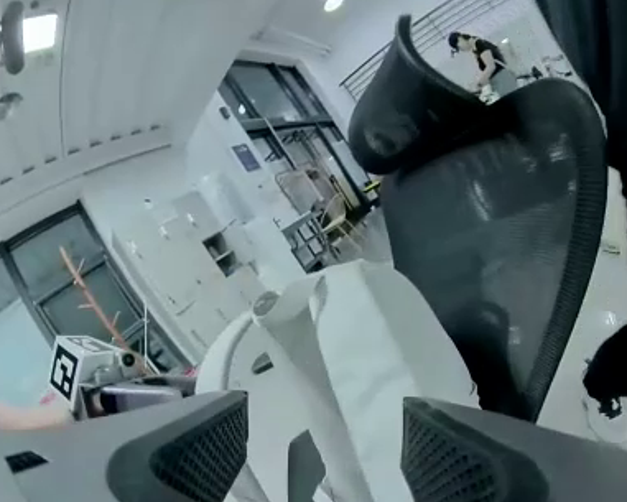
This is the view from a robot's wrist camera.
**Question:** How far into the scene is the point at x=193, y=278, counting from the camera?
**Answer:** Around 2.1 m.

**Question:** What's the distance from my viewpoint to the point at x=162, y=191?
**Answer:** Maybe 2.5 m.

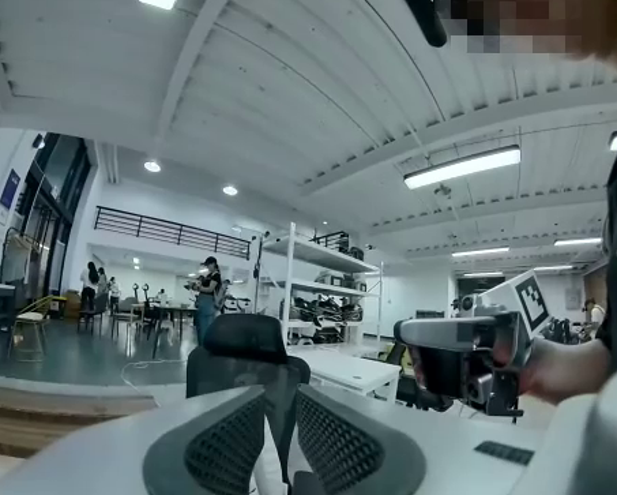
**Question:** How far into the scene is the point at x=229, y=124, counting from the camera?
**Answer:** Around 2.0 m.

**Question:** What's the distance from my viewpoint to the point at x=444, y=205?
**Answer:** Maybe 3.2 m.

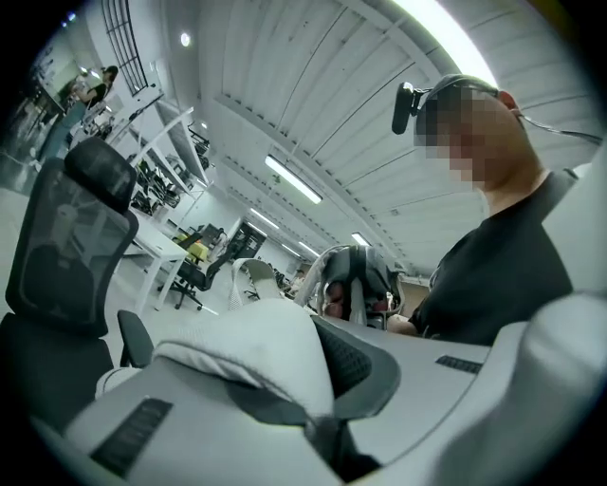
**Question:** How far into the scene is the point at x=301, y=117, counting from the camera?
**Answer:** Around 1.7 m.

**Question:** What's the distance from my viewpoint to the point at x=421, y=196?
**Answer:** Maybe 1.8 m.

